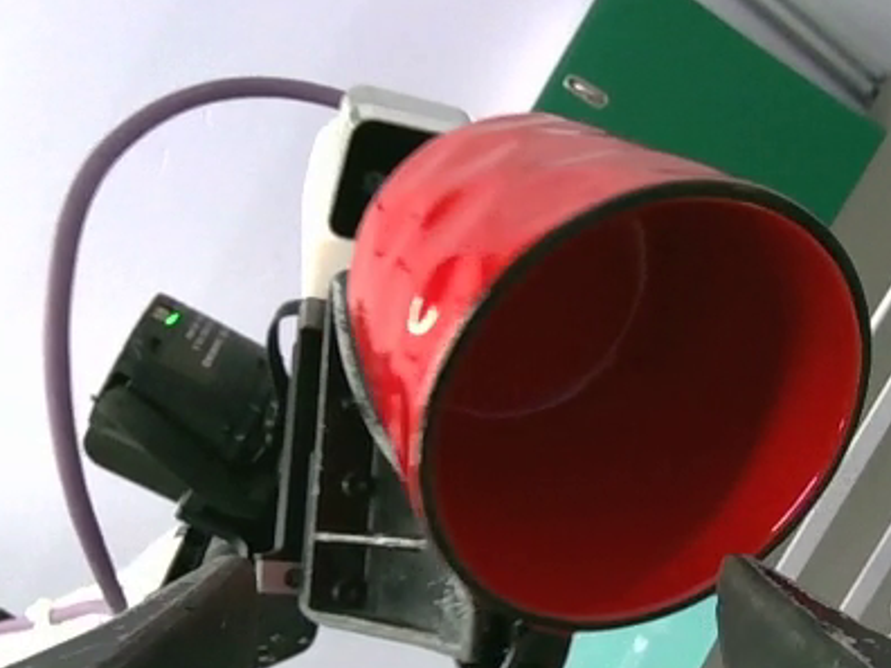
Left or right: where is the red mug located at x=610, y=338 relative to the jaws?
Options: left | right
right
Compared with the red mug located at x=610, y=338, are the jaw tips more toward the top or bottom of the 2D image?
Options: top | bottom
bottom
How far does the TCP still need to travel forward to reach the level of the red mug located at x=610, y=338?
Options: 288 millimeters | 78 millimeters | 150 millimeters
78 millimeters
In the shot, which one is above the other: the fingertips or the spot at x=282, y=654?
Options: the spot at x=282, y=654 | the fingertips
the fingertips
